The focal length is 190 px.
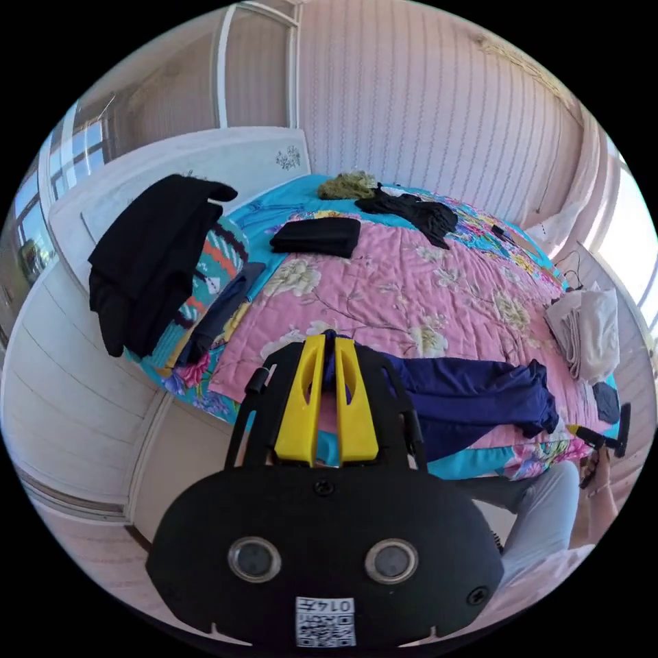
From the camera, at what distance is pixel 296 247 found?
0.637 m

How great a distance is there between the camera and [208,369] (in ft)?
1.290

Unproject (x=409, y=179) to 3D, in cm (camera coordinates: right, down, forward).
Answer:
(77.2, -156.3, 146.3)

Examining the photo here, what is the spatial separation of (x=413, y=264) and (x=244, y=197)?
107.4 cm

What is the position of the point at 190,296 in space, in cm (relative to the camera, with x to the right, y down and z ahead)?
(-25.4, -6.9, 28.6)

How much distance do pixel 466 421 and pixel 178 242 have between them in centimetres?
61.8

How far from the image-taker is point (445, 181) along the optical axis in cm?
135.1

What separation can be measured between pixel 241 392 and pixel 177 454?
0.981 m

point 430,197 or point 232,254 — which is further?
point 430,197

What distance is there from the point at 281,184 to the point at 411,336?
5.116 feet

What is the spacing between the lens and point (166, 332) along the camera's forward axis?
0.935ft

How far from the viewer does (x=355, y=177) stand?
1.117 metres

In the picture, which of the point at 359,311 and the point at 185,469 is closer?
the point at 359,311

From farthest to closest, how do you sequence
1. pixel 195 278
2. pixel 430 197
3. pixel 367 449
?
1. pixel 430 197
2. pixel 195 278
3. pixel 367 449

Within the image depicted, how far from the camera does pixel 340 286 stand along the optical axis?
53.5 centimetres

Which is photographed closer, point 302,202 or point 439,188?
point 302,202

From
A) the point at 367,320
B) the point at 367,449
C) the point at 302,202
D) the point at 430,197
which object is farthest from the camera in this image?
the point at 430,197

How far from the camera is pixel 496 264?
677 mm

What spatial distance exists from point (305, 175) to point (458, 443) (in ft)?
7.202

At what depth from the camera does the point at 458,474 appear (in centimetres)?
29.2

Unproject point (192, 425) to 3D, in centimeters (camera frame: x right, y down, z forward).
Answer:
(-79.9, 51.5, 85.4)

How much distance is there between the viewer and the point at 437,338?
432 millimetres

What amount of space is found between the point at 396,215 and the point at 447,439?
106.3 cm
